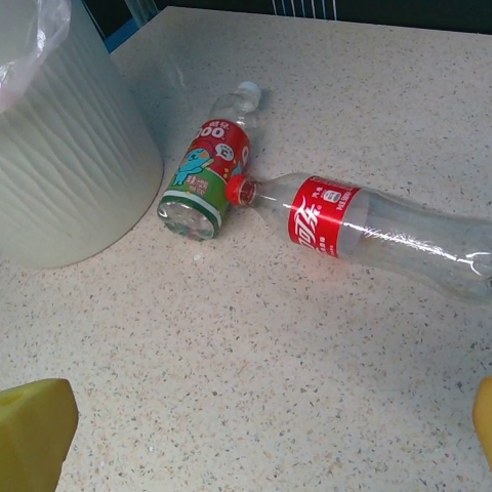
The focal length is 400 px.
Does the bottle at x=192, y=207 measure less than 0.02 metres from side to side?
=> no
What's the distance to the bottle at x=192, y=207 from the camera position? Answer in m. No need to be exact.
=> 0.36
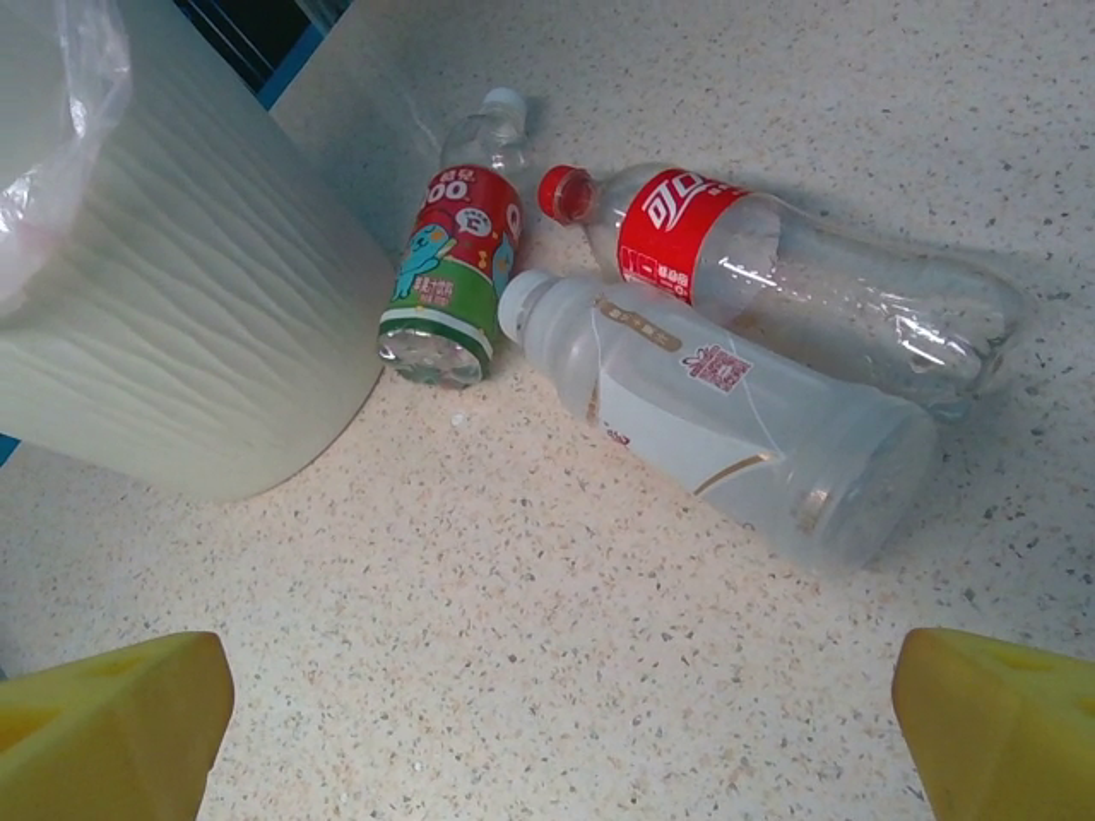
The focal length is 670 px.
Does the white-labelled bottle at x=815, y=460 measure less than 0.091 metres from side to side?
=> yes
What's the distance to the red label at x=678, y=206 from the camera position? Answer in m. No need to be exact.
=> 0.29
